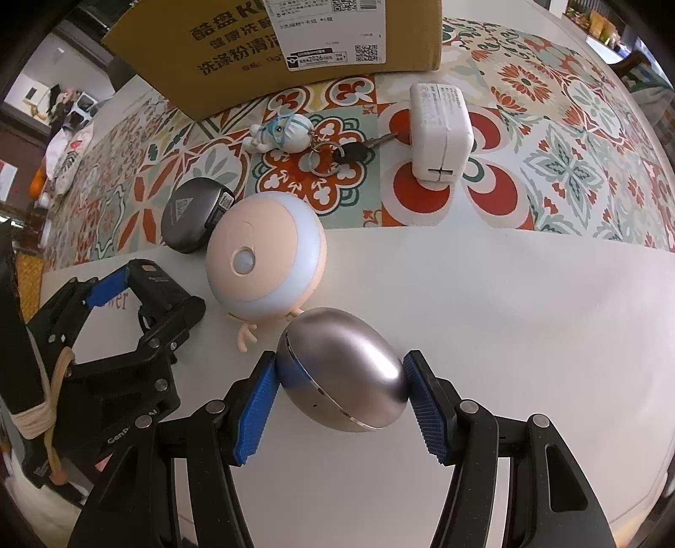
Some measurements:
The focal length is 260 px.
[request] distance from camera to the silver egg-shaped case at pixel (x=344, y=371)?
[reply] 93 mm from the camera.
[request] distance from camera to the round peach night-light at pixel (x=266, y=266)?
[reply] 115 mm from the camera.
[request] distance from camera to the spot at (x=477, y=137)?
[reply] 131 mm from the camera.
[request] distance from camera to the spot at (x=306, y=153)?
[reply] 156 mm from the camera.
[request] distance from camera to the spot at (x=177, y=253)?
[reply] 172 mm from the camera.
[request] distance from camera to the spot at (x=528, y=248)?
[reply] 118 mm from the camera.
